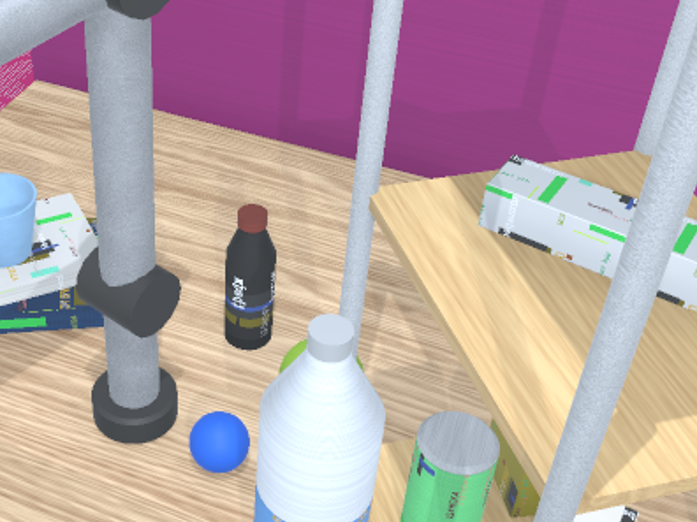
depth from camera for the bottle at (314,487)
72.3 cm

I need to know: is the ball at (219,442) nearer the camera than pixel (66,167) is? Write 1 for yes and 0 for no.
1

Along the viewing direction, how far away is pixel (586,392)?
52.0 cm

Pixel (560,361) or pixel (653,48): which one is farther away from the camera?
pixel (653,48)

Of pixel (213,461) and pixel (27,250), which has the smaller depth?
pixel (213,461)

